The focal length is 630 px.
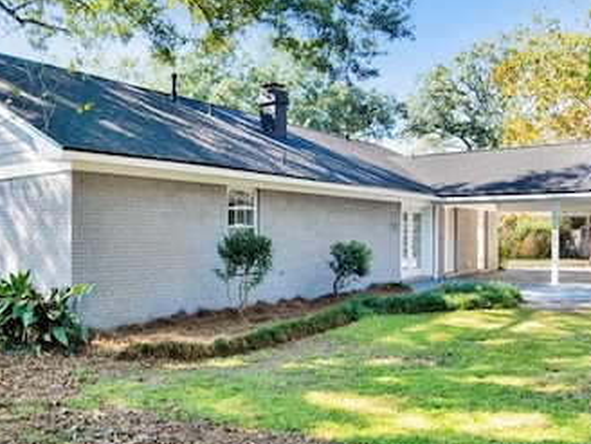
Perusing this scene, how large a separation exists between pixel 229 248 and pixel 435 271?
10.3 metres

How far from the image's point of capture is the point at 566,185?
57.7ft

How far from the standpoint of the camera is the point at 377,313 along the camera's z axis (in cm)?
1219

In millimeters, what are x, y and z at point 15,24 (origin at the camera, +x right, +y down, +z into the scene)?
(-3614, -2538, 7983)

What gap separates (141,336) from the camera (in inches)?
364

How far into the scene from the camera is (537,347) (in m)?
8.84

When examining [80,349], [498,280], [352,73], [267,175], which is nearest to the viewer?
[80,349]

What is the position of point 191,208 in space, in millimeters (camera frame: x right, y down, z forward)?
(-1901, -240, 11417)

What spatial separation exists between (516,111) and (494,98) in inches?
172

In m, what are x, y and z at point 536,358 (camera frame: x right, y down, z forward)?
(2.98, 1.71, 8.09)

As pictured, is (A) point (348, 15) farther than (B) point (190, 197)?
No

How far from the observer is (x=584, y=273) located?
21.9 metres

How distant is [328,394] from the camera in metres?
6.16

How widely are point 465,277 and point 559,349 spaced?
40.1ft

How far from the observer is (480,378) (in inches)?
273

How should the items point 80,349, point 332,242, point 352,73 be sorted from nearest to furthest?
point 80,349 < point 352,73 < point 332,242

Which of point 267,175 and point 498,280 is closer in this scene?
point 267,175

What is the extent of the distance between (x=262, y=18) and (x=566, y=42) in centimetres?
2353

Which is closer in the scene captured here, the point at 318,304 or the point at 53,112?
the point at 53,112

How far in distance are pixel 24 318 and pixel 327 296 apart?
25.6 feet

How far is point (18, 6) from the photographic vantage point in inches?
319

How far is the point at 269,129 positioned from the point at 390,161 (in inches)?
252

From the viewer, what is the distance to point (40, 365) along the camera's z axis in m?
7.19
